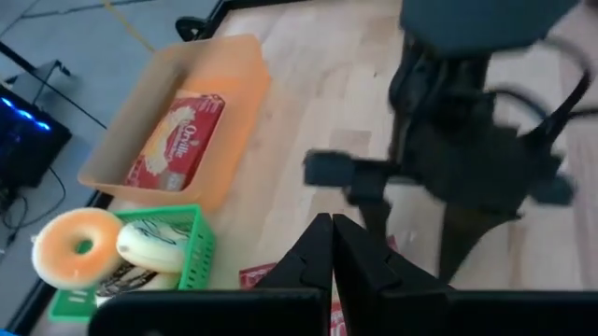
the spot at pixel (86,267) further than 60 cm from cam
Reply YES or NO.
NO
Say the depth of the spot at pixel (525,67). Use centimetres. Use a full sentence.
By my estimate, the spot at pixel (525,67) is 33.9 cm from the camera.
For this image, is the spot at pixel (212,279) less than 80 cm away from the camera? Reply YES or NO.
YES
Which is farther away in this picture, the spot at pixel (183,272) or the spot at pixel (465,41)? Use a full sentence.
Of the spot at pixel (183,272) and the spot at pixel (465,41), the more remote from the camera is the spot at pixel (183,272).
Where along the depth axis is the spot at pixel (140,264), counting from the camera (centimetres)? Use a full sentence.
The distance from the camera to the spot at pixel (140,264) is 27.1 cm.
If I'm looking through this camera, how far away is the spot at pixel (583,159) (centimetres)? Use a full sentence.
The camera sees the spot at pixel (583,159) at a depth of 27.3 cm.
